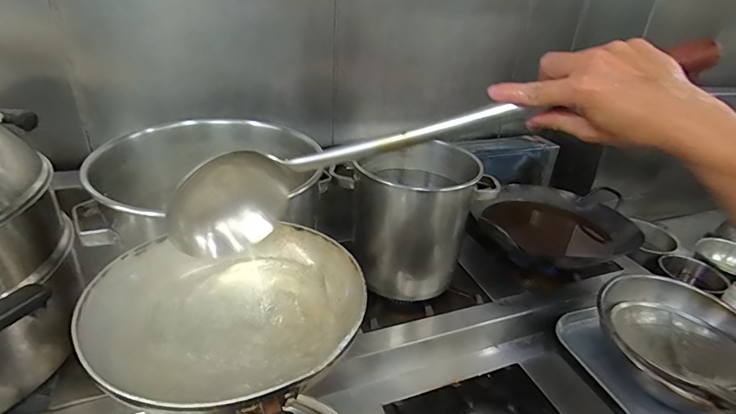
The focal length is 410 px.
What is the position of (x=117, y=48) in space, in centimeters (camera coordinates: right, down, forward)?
(-51.7, -32.6, 85.5)

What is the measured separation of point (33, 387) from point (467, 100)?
111.6cm

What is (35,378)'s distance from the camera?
0.632 m

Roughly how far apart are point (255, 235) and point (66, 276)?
496 millimetres

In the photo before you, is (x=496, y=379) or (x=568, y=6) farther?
(x=568, y=6)

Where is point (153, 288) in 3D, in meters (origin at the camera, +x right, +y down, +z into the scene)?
(-0.244, 0.093, 0.471)

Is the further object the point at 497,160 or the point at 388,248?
the point at 497,160

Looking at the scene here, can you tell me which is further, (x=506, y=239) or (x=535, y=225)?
(x=535, y=225)

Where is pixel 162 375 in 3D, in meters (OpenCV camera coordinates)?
(-0.199, 0.162, 0.398)

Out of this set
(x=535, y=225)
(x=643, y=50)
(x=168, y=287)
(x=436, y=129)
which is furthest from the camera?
(x=535, y=225)

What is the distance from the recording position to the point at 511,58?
1292 mm

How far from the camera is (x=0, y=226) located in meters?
0.561

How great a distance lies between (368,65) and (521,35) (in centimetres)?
50.5

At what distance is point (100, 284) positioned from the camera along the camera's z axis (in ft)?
1.409

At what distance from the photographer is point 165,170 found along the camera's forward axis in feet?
2.351

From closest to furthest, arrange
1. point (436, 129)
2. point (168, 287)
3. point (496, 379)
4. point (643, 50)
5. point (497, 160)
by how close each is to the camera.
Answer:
point (643, 50), point (436, 129), point (168, 287), point (496, 379), point (497, 160)

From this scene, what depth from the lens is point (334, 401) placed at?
72.7 cm

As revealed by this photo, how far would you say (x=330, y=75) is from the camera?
3.463ft

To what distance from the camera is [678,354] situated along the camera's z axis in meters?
0.835

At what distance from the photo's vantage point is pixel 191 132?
73.5 cm

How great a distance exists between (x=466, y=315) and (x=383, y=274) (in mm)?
223

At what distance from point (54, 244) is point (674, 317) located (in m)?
1.181

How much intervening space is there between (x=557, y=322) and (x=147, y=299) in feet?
2.646
